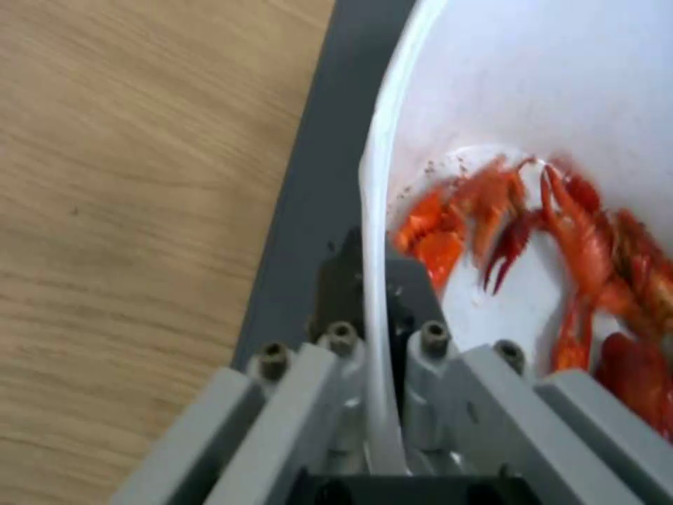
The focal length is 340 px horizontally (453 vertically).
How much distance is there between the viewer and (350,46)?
8.50 inches

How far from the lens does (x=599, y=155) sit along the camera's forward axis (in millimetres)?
199

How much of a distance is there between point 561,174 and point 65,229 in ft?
0.894

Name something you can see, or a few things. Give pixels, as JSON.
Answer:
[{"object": "shells", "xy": [561, 231]}]

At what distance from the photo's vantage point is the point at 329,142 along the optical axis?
0.194 m

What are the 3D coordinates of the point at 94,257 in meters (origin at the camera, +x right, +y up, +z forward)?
(-0.111, -0.001, 0.156)

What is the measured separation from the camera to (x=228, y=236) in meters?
0.170

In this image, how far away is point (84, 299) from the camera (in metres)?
0.151

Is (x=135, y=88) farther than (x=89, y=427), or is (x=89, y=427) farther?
(x=135, y=88)

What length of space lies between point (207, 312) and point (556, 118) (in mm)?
207

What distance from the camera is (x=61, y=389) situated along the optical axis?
5.53 inches

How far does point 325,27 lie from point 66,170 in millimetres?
156

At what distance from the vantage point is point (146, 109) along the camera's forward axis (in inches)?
7.09

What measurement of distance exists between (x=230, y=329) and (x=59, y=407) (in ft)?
0.232

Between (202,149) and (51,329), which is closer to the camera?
(51,329)

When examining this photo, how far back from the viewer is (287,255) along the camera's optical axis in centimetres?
17.0

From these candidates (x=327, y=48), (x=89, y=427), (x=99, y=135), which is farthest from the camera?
(x=327, y=48)

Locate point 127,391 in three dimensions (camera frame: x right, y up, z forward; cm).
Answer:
(-8.9, -4.4, 14.4)
